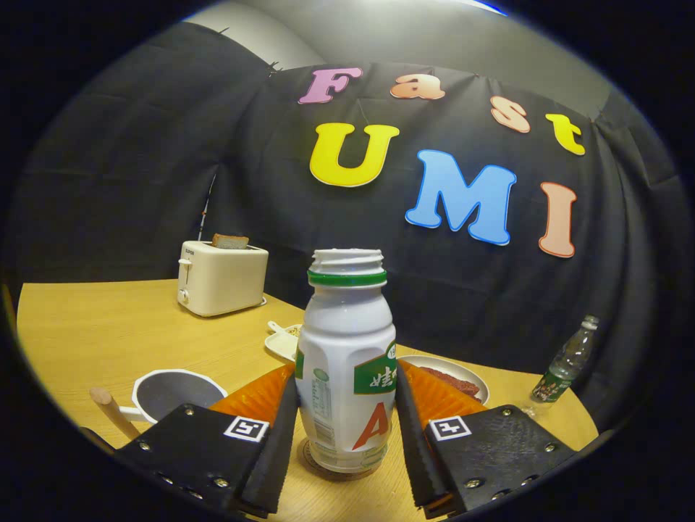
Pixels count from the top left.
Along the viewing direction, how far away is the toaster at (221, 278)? about 51.0 cm
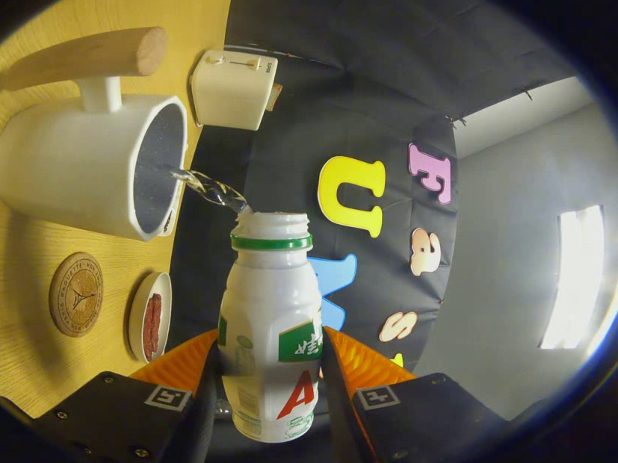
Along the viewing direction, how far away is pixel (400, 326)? about 106.1 cm
